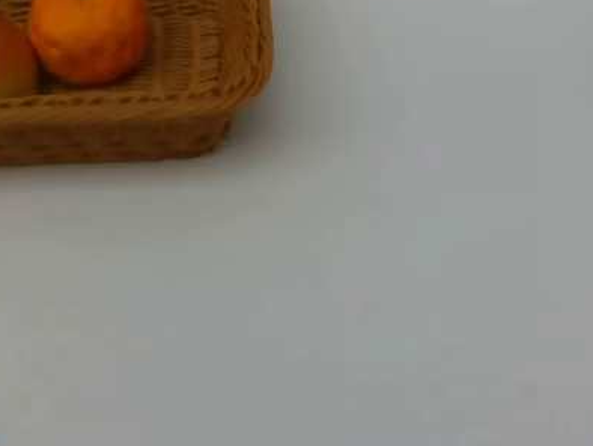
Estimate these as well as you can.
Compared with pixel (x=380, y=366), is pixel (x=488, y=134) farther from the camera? yes
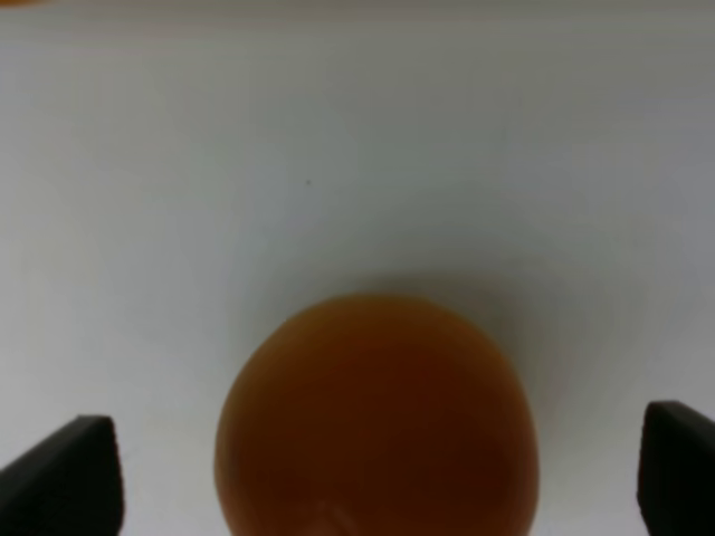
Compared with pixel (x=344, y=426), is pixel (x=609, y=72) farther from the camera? yes
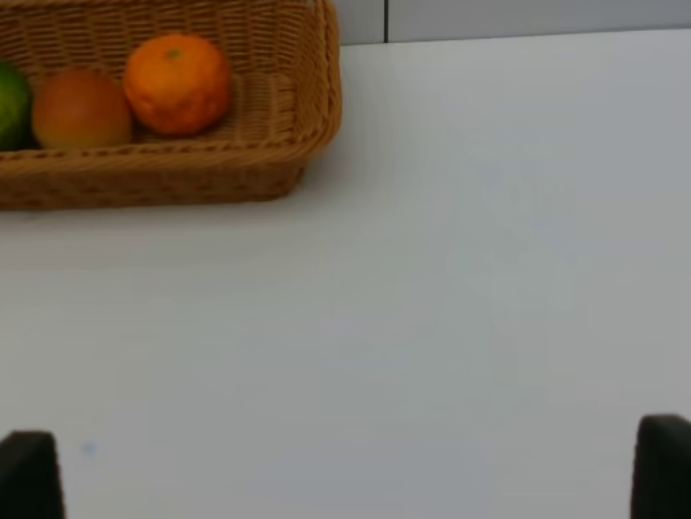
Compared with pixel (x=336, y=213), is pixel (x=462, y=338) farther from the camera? no
